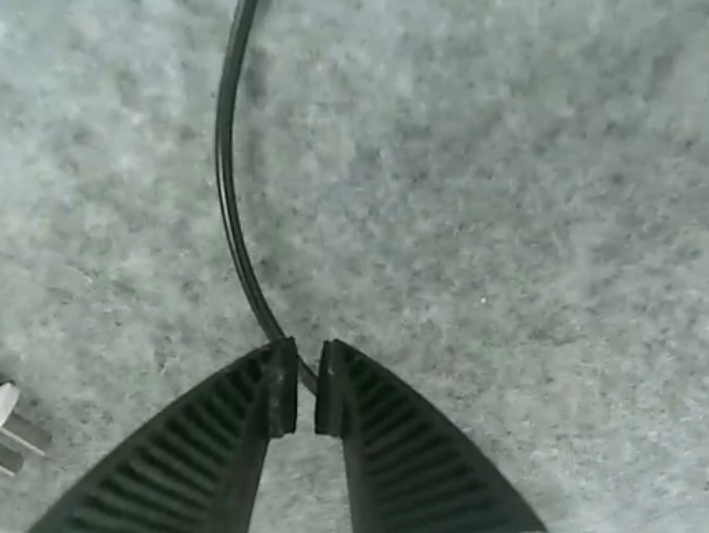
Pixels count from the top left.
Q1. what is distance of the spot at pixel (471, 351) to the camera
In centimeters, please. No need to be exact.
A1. Approximately 15 cm.

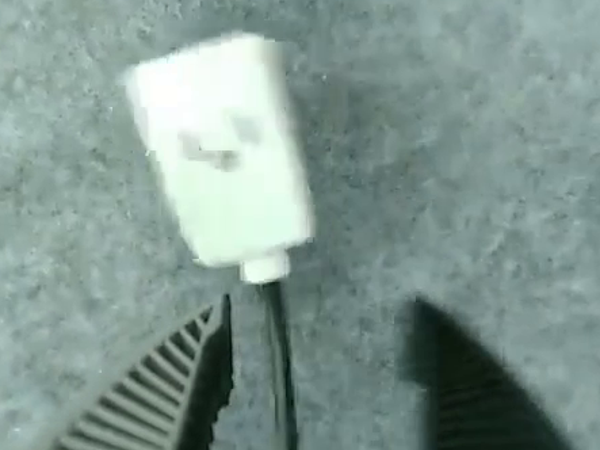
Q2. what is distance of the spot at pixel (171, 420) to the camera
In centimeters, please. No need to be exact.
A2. Approximately 9 cm.

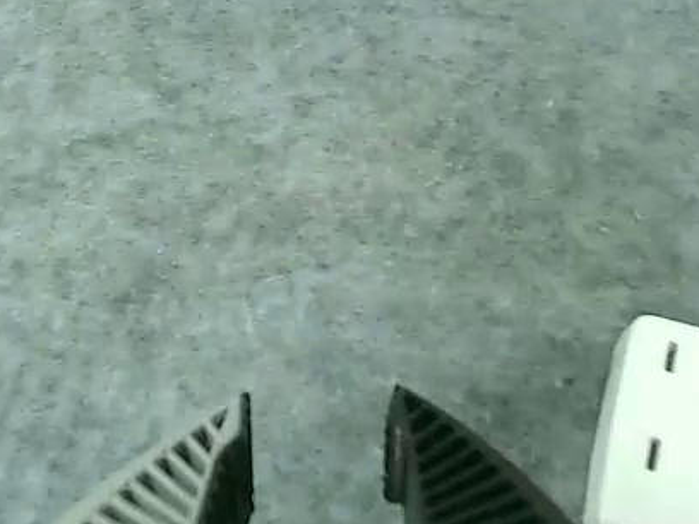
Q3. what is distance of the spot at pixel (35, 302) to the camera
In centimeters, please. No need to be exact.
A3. Approximately 18 cm.

